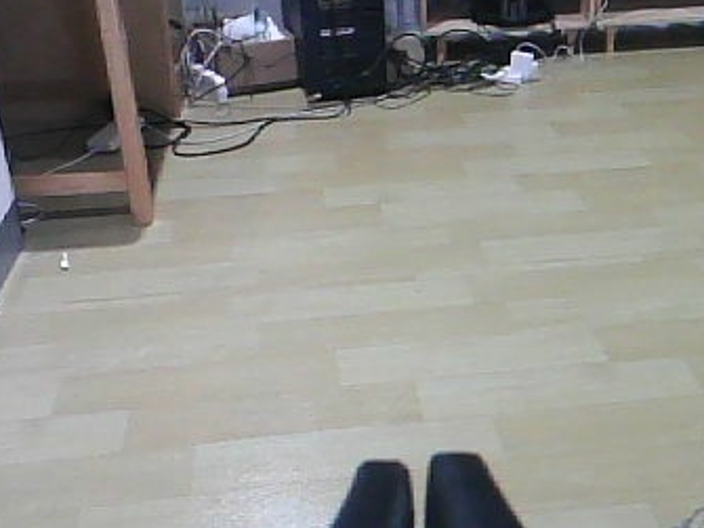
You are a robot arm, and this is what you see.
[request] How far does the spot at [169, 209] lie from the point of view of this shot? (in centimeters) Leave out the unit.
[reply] 249.2
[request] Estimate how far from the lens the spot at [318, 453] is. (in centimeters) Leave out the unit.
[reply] 161.0
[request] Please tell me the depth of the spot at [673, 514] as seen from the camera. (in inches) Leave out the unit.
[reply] 56.6
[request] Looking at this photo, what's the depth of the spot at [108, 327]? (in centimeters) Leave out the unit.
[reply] 199.8
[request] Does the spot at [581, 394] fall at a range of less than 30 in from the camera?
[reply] No
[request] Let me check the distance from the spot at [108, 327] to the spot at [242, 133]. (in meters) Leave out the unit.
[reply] 1.085
